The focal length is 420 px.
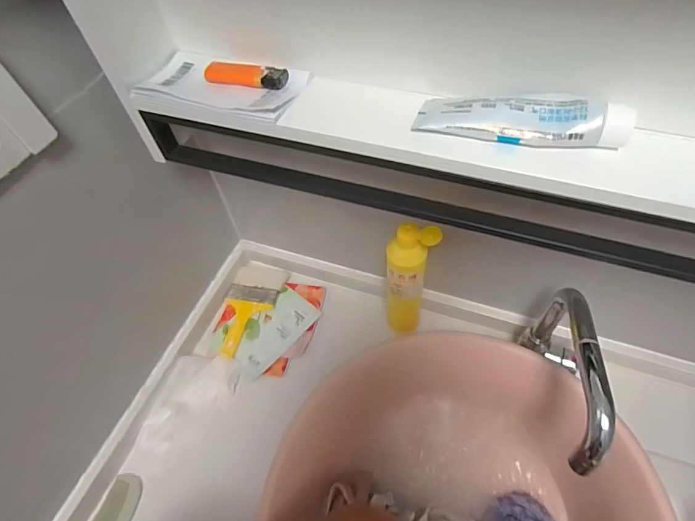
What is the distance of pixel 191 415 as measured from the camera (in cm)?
62.8

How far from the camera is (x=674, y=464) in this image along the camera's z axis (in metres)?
0.58

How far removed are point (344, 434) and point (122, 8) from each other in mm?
557

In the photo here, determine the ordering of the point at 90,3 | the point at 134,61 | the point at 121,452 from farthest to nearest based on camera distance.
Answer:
the point at 121,452 > the point at 134,61 > the point at 90,3

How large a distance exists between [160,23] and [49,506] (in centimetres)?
57.7

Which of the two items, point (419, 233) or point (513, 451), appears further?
point (513, 451)

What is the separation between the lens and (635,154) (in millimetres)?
383

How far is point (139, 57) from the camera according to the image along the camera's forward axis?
43.2 centimetres

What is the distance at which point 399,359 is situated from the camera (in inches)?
24.35

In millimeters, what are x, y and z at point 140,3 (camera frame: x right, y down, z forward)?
(-200, -248, 406)

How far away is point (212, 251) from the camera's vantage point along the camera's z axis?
713mm

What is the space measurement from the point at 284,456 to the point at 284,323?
0.710 ft

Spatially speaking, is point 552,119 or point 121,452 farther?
point 121,452

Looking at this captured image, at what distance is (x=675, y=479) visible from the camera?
579 mm

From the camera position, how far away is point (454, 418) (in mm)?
626

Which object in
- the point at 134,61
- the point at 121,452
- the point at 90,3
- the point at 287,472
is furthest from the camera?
the point at 121,452

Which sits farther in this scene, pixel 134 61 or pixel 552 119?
pixel 134 61

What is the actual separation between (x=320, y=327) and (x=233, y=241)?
22.2 centimetres

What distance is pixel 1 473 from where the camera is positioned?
486 mm

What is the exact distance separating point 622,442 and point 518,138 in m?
0.36

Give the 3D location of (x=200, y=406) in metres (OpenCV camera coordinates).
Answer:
(-0.215, 0.214, 0.633)

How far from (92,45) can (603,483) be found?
0.71 metres

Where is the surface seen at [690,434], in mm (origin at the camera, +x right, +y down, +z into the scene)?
(491, 249, 584)
